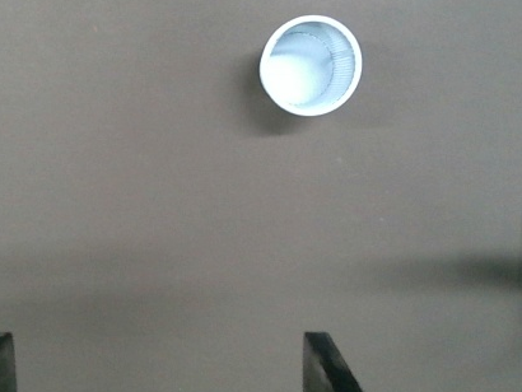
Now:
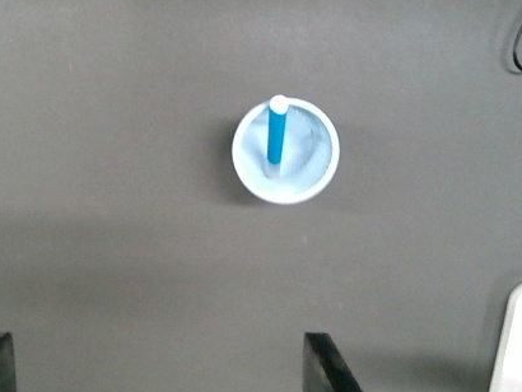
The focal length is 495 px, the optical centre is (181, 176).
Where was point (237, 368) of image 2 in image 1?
[291, 293]
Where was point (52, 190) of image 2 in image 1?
[94, 148]
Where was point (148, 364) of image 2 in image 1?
[206, 302]
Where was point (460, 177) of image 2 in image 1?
[480, 77]
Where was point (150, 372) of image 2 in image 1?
[210, 309]
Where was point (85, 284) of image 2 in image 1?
[137, 234]
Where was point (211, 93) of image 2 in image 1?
[231, 33]
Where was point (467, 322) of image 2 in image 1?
[507, 217]
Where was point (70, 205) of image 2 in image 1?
[113, 160]
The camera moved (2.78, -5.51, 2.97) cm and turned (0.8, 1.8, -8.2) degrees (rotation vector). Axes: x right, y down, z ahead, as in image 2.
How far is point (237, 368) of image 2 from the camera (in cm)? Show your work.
In image 1: (291, 293)
Lens distortion: small
Corrected for the turn = (291, 293) rotated by (-0.8, -1.8, 8.2) degrees = (257, 313)
Parallax in y = 313 - 368 = -55 px
Pixels from centre = 313 - 176 = 137 px
Depth = (focal length × move down - pixels from centre × move ahead) / parallax = (495 × (-5.51) - 137 × 2.97) / (-55) = (-2727.45 - 406.89) / (-55) = -3134.34 / (-55) = 57.0 cm
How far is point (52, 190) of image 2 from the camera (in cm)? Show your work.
In image 1: (94, 148)
Lens distortion: small
Corrected for the turn = (94, 148) rotated by (-0.8, -1.8, 8.2) degrees = (82, 141)
Parallax in y = 141 - 190 = -49 px
Pixels from centre = 141 - 176 = -35 px
Depth = (focal length × move down - pixels from centre × move ahead) / parallax = (495 × (-5.51) - (-35) × 2.97) / (-49) = (-2727.45 - (-103.95)) / (-49) = -2623.5 / (-49) = 53.5 cm
